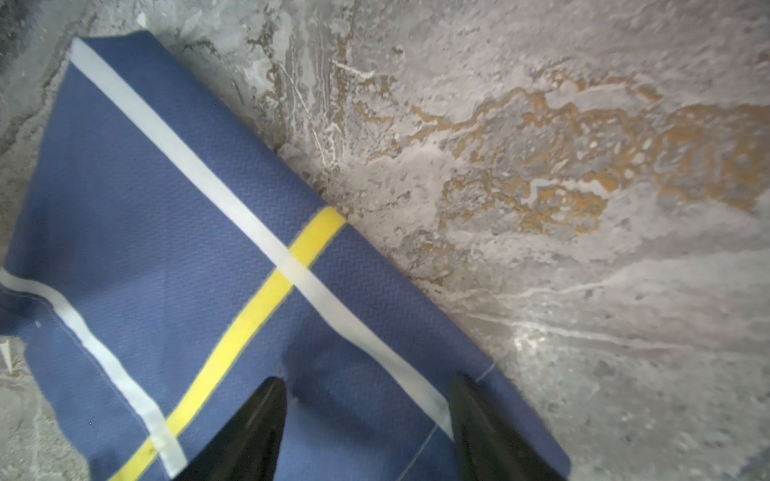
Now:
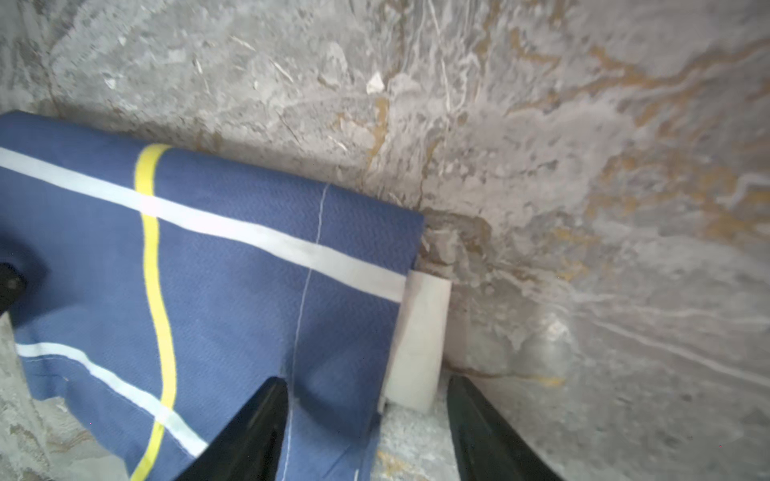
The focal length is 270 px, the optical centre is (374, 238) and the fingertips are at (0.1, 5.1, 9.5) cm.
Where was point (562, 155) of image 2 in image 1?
[412, 186]
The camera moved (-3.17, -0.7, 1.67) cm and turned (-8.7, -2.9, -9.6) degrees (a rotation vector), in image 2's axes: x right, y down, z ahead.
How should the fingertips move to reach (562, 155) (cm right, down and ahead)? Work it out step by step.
Same point in image 1: (412, 186)
Lens distortion: small
Without the rotation = (412, 186) rotated by (8.7, 2.9, 9.6) degrees = (440, 150)
Disparity in x = 440 − 562 = -122 px
Pixels from centre = 440 − 374 = 66 px
Depth = (focal length × move right − pixels from centre × move ahead) / disparity = (270 × (-3.17) − 66 × 1.67) / (-122) = (-855.9 − 110.22) / (-122) = -966.12 / (-122) = 7.9 cm
Right of the camera ≈ 5.6 cm
Down from the camera ≈ -2.3 cm
From the fingertips = (right, down, depth) − fingertips = (5.6, -2.3, 7.9) − (0.1, 5.1, 9.5) = (5.5, -7.4, -1.6) cm
Between the fingers? no
